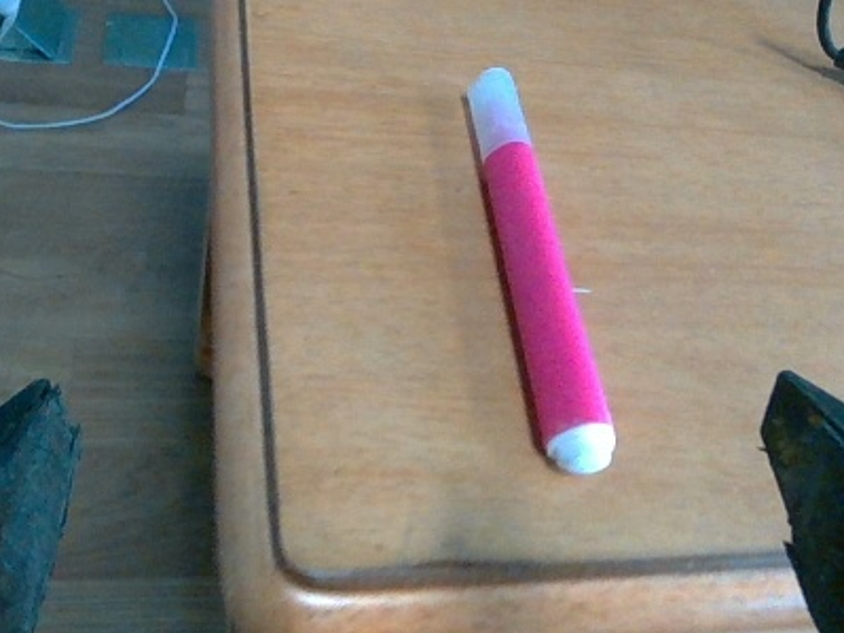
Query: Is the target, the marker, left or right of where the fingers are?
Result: right
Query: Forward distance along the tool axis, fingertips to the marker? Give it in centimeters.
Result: 10.0
